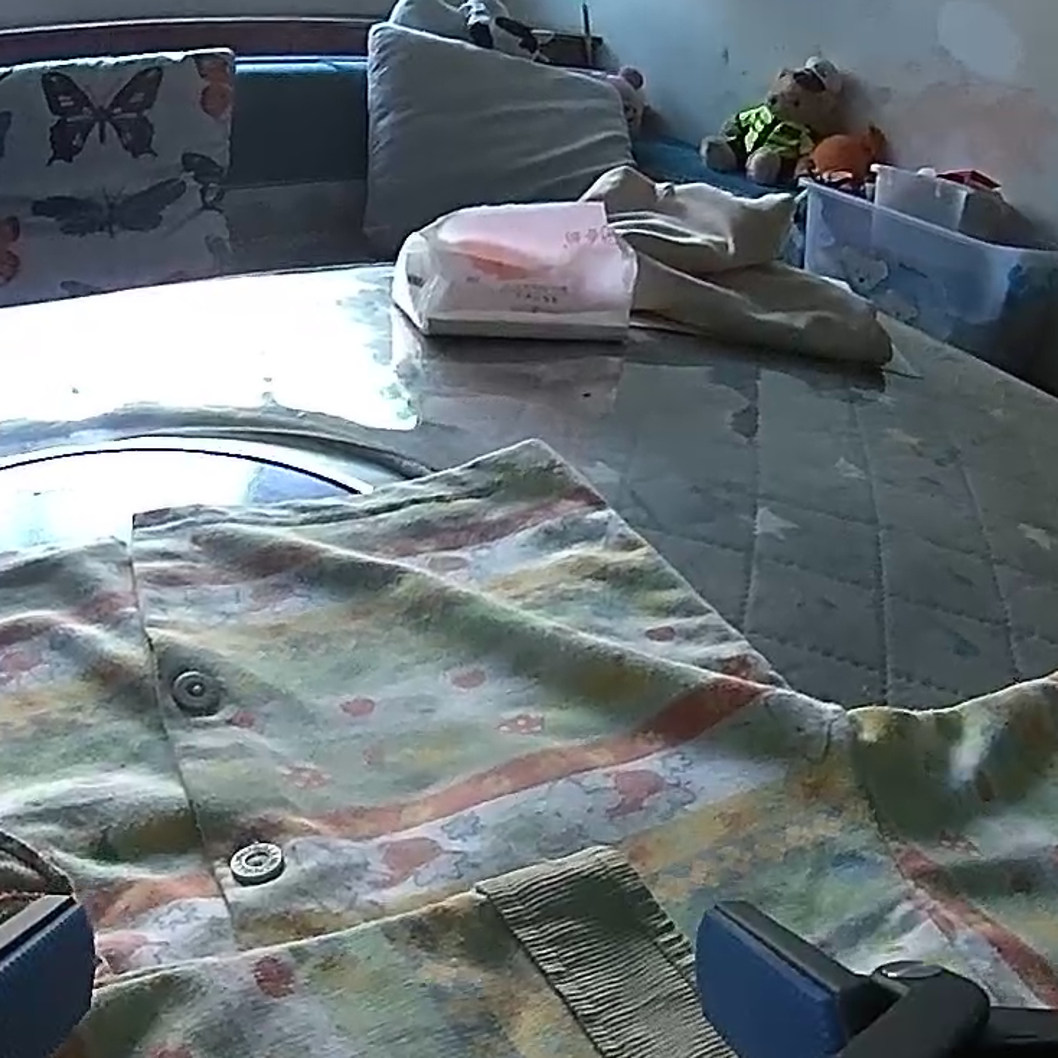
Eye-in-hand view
In the frame, the crumpled beige cloth @ (738, 261) relative to the tissue pack is on the right.
For horizontal centring in the image, the round dark inset has to move to the right.
Pushing the tissue pack to the small green patterned button-up shirt @ (363, 780) moves it, in depth from the camera, closer
Compared with the small green patterned button-up shirt @ (363, 780), the tissue pack sits to the right in the photo.
